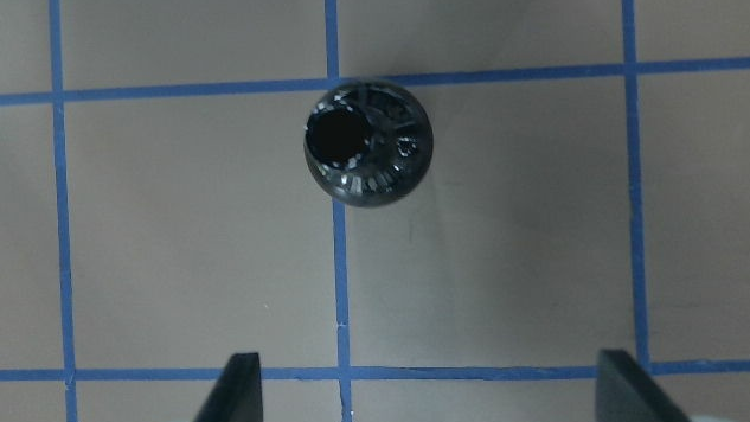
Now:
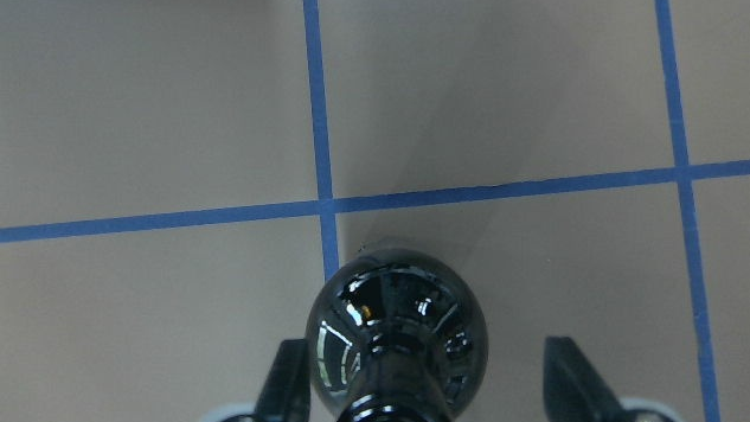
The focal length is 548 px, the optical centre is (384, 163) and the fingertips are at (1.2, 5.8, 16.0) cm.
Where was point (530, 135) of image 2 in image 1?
[504, 32]
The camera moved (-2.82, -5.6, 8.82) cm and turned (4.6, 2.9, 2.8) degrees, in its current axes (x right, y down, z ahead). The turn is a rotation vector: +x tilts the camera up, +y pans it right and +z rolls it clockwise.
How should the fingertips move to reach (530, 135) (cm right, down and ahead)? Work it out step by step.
Same point in image 1: (504, 32)
Lens distortion: small
With the camera's turn undone = (504, 32) rotated by (-4.6, -2.9, -2.8) degrees = (468, 74)
Disparity in x = 468 - 530 = -62 px
Pixels from centre = 468 - 384 = 84 px
Depth = (focal length × move right - pixels from centre × move ahead) / disparity = (548 × (-2.82) - 84 × 8.82) / (-62) = (-1545.36 - 740.88) / (-62) = -2286.24 / (-62) = 36.9 cm
Right of the camera = (x - centre x) × depth / focal length = (530 - 384) × 36.9 / 548 = 9.8 cm
Down from the camera = (y - centre y) × depth / focal length = (135 - 163) × 36.9 / 548 = -1.9 cm
From the fingertips = (right, down, depth) - fingertips = (9.8, -1.9, 36.9) - (1.2, 5.8, 16.0) = (8.6, -7.7, 20.9) cm
Between the fingers? no
